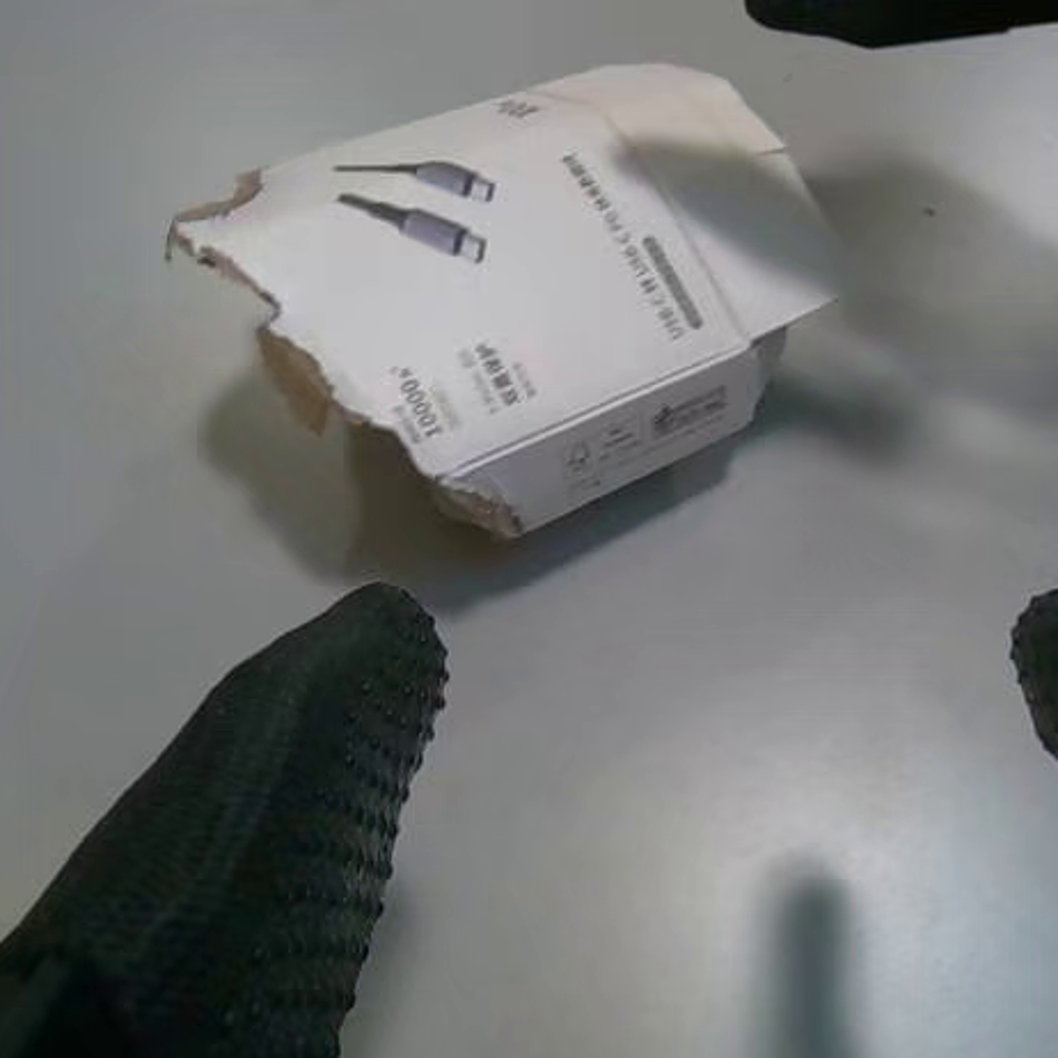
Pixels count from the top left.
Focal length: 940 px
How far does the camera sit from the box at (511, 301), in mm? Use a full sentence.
In camera coordinates, the box at (511, 301) has a depth of 175 mm.

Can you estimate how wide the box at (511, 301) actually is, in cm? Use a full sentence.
The box at (511, 301) is roughly 11.4 cm across.

